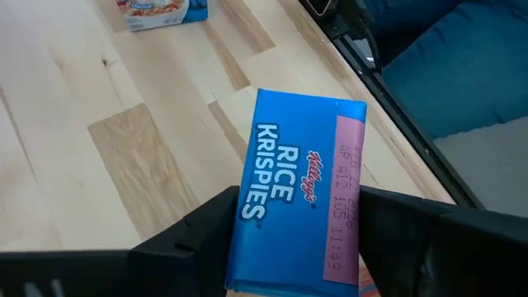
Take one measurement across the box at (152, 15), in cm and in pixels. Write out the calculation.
True span ≈ 7.3 cm
Opposite edges: (123, 15), (207, 15)
Span in pixels = 207 - 123 = 84 px
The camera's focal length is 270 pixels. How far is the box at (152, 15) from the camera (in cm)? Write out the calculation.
Depth = focal length × true span / span in pixels = 270 × 7.3 / 84 = 23.5 cm
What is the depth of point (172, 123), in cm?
22.0
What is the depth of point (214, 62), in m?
0.248
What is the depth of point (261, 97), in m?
0.099
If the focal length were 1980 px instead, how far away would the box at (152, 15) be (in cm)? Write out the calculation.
Depth = focal length × true span / span in pixels = 1980 × 7.3 / 84 = 172.1 cm
